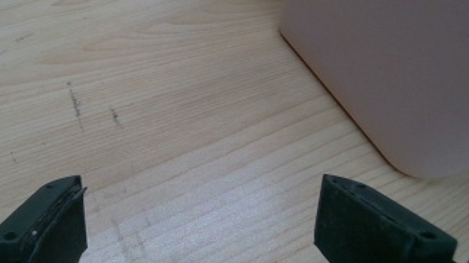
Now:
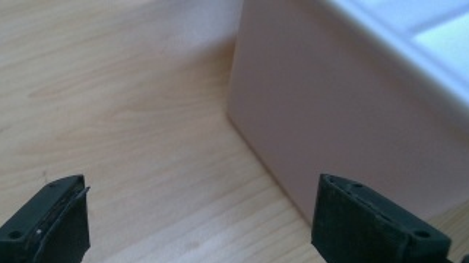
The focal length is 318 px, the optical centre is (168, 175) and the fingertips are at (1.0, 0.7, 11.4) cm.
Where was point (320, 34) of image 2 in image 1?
out of view
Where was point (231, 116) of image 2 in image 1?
[284, 32]
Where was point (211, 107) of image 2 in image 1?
[261, 23]
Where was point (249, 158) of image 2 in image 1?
[305, 77]
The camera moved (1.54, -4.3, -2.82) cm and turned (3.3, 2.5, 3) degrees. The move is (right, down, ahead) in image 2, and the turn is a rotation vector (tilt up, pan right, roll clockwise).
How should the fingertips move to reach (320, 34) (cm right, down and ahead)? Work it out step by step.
Same point in image 1: out of view, so can't triangulate
Depth by eye ≈ 13.7 cm
Right of the camera = (x − centre x) × depth ÷ focal length = (320 − 168) × 13.7 ÷ 318 = 6.5 cm
Down from the camera = (y − centre y) × depth ÷ focal length = (34 − 175) × 13.7 ÷ 318 = -6.1 cm
From the fingertips = (right, down, depth) − fingertips = (6.5, -6.1, 13.7) − (1.0, 0.7, 11.4) = (5.5, -6.8, 2.3) cm
Between the fingers? no
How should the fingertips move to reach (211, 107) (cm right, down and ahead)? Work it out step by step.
Same point in image 1: (261, 23)
Lens distortion: small
Corrected for the turn = (261, 23) rotated by (-3.3, -2.5, -3) degrees = (237, 42)
Parallax in y = 42 − 107 = -65 px
Pixels from centre = 42 − 175 = -133 px
Depth = (focal length × move down − pixels from centre × move ahead) ÷ parallax = (318 × (-4.3) − (-133) × (-2.82)) ÷ (-65) = (-1367.4 − 375.06) ÷ (-65) = -1742.46 ÷ (-65) = 26.8 cm
Right of the camera = (x − centre x) × depth ÷ focal length = (211 − 168) × 26.8 ÷ 318 = 3.6 cm
Down from the camera = (y − centre y) × depth ÷ focal length = (107 − 175) × 26.8 ÷ 318 = -5.7 cm
From the fingertips = (right, down, depth) − fingertips = (3.6, -5.7, 26.8) − (1.0, 0.7, 11.4) = (2.6, -6.4, 15.4) cm
Between the fingers? no
